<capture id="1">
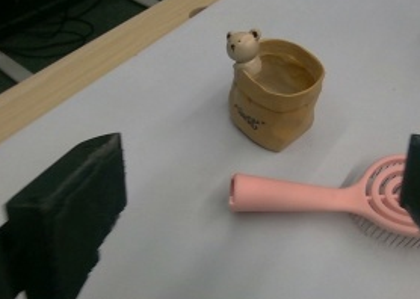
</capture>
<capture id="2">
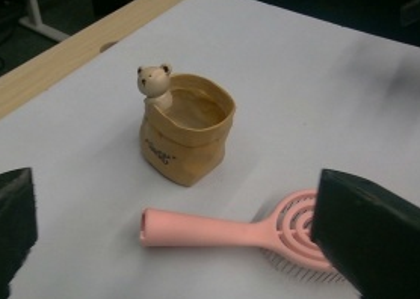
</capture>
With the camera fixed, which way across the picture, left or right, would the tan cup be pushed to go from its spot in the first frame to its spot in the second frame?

Left.

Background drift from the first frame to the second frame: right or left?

Left.

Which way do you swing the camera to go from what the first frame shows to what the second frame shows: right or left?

Right.

